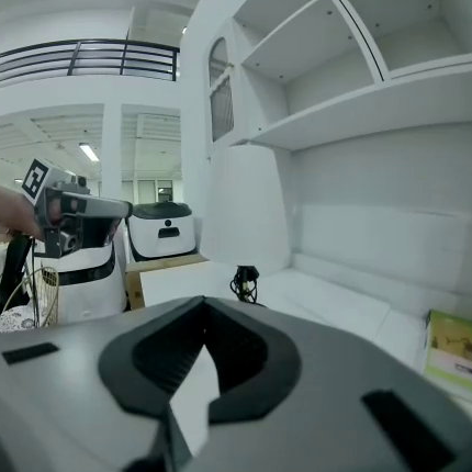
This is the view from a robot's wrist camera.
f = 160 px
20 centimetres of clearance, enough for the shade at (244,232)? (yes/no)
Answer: Yes
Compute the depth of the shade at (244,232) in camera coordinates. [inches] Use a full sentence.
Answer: The camera sees the shade at (244,232) at a depth of 9.0 inches.
